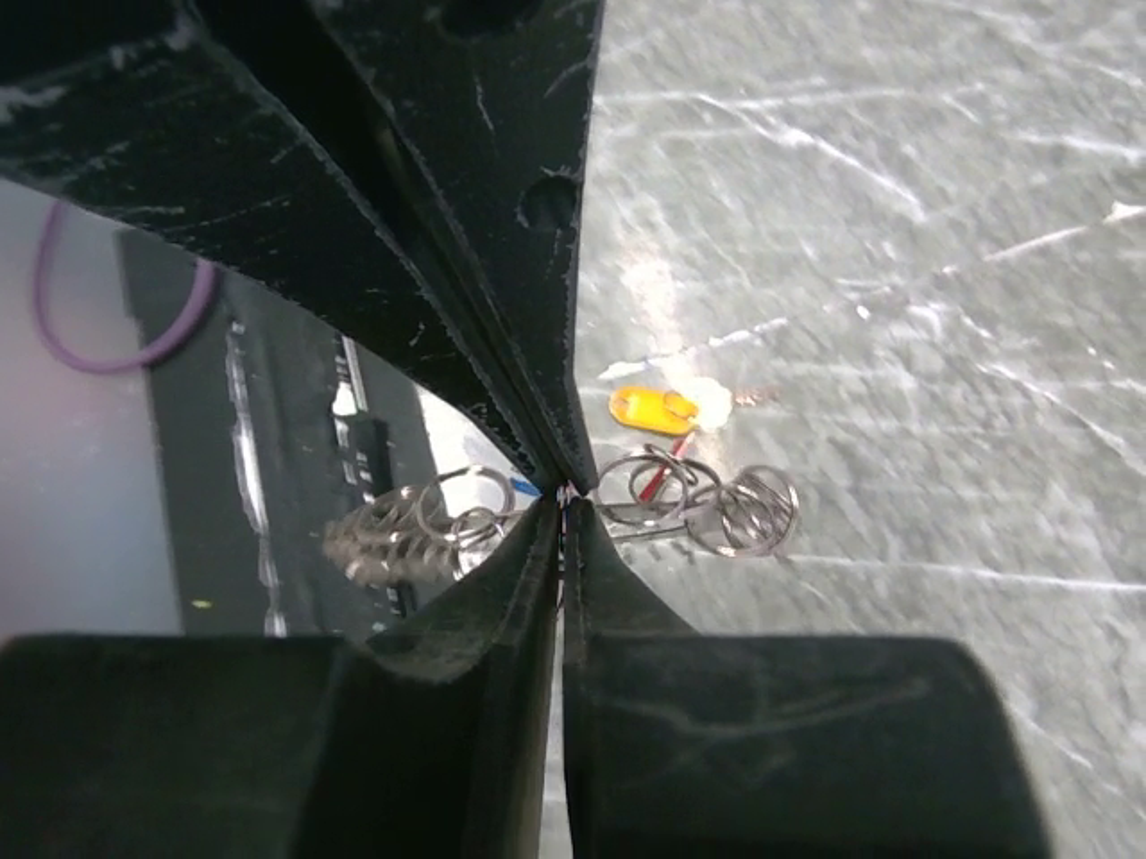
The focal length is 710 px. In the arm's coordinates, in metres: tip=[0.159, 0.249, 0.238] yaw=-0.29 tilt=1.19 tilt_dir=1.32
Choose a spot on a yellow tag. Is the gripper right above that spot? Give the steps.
Yellow tag: pixel (650, 410)
Spot straight below the gripper: (622, 594)
Offset right in the image ≈ 0.017 m
Offset up in the image ≈ 0.098 m
Image right, in the arm's axes = (cos(yaw), sin(yaw)) = (cos(-0.29), sin(-0.29)) = (0.958, -0.286)
Image up, in the arm's axes = (-sin(yaw), cos(yaw)) = (0.286, 0.958)
Move = offset right × image right + offset up × image up = 0.017 × (0.958, -0.286) + 0.098 × (0.286, 0.958) = (0.044, 0.089) m
New position = tip + move = (0.159, 0.249) + (0.044, 0.089) = (0.203, 0.338) m
Distance to move = √(0.044² + 0.089²) = 0.099 m
Lined up (within 0.02 m)? 0.099 ≥ 0.02, so no
